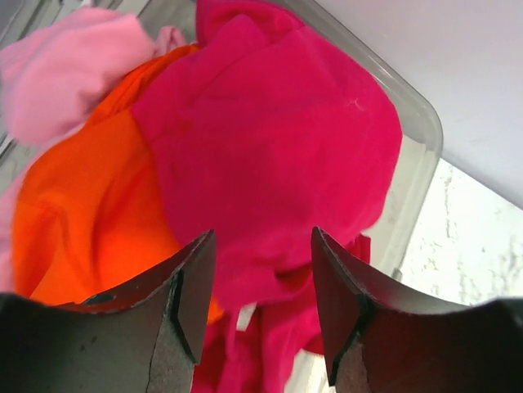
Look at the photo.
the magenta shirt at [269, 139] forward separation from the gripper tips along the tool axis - 7.8 cm
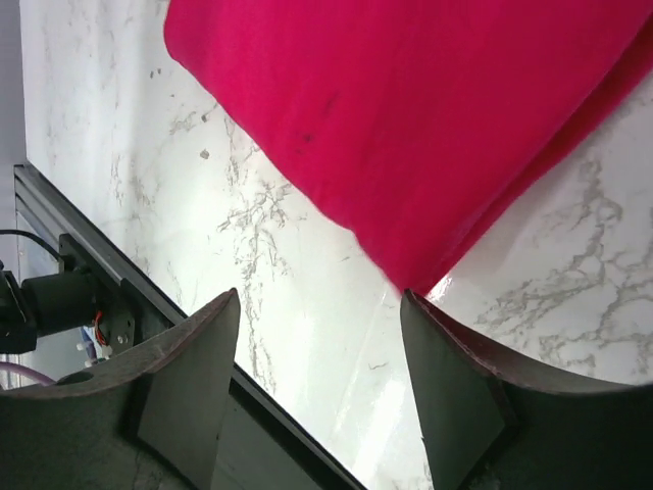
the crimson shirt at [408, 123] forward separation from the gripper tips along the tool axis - 5.5 cm
